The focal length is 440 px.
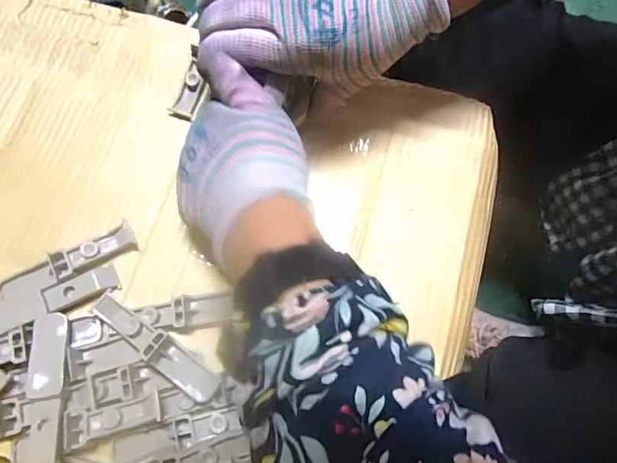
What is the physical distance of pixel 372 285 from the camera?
19.3 cm

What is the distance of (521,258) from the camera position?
1.911 ft

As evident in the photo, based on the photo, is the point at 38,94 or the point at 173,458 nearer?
the point at 173,458

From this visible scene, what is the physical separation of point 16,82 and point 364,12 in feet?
0.951

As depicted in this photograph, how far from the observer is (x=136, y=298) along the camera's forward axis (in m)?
0.302

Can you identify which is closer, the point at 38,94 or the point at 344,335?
the point at 344,335

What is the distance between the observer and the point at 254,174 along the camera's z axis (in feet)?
0.777

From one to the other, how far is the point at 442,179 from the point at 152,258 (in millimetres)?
232

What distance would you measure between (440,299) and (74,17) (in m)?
0.379

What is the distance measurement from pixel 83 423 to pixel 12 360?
0.202 feet

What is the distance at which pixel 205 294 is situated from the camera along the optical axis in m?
0.305

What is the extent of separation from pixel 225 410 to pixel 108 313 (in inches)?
3.99

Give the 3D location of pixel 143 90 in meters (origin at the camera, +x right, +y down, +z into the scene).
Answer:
(-0.136, -0.115, 0.355)

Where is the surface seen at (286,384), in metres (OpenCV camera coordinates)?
(-0.008, 0.058, 0.166)

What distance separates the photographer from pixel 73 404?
272mm

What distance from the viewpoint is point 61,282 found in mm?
300

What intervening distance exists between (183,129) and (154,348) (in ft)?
0.560

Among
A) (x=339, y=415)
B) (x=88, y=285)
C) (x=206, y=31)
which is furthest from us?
(x=88, y=285)

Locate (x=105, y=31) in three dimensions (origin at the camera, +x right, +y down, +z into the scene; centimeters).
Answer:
(-17.2, -16.9, 36.6)

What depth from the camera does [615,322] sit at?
317mm

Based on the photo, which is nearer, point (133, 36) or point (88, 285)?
point (88, 285)

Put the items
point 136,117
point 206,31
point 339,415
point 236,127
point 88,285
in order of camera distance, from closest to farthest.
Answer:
point 339,415 → point 236,127 → point 206,31 → point 88,285 → point 136,117

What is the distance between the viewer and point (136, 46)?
0.363m
